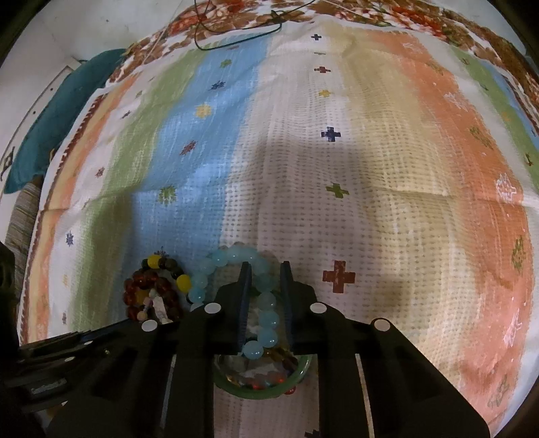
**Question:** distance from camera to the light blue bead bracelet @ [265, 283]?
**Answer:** 11.8 centimeters

